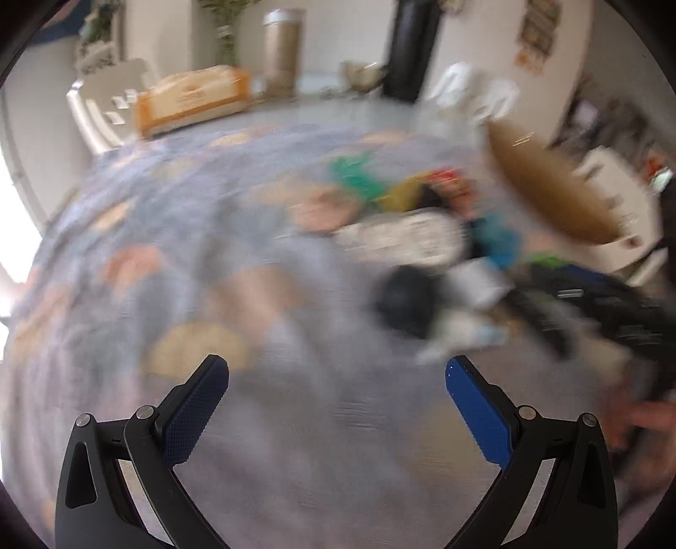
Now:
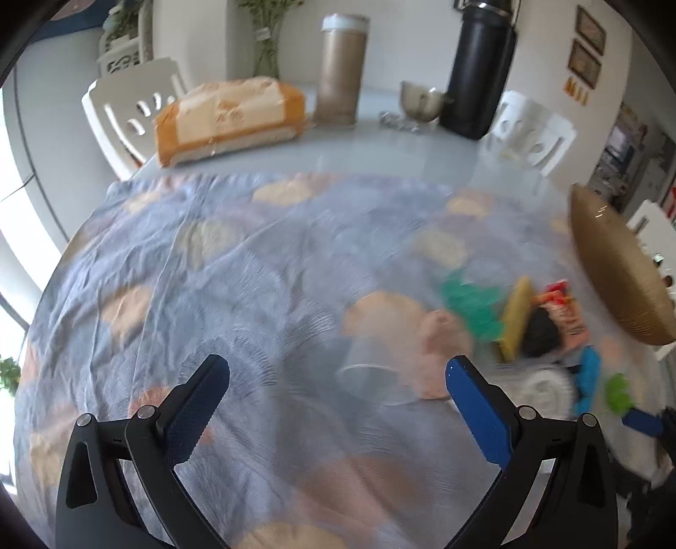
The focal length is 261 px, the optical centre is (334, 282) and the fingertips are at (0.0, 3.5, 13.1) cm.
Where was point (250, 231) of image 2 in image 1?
[206, 160]
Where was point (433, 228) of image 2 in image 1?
[346, 149]
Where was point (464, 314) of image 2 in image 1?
[357, 189]
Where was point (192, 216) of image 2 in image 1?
[163, 161]
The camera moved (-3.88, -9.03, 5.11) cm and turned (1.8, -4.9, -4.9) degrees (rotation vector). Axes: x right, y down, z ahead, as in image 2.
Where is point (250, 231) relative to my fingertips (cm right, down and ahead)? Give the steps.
In image 1: (206, 160)
Lens distortion: too large to triangulate
Depth ~ 19.1 cm
Right of the camera ~ -6.5 cm
Down from the camera ~ -4.0 cm
Offset = (right, down, depth) - fingertips = (-6.5, -4.0, 19.1) - (0.0, 3.5, 13.1) = (-6.5, -7.5, 6.0) cm
Is that point where the fingertips would close? no
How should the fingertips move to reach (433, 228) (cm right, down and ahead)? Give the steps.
In image 1: (346, 149)
Lens distortion: too large to triangulate
Depth ~ 21.9 cm
Right of the camera ~ 8.9 cm
Down from the camera ~ -4.9 cm
Offset = (right, down, depth) - fingertips = (8.9, -4.9, 21.9) - (0.0, 3.5, 13.1) = (8.9, -8.4, 8.8) cm
Is that point where the fingertips would close? no
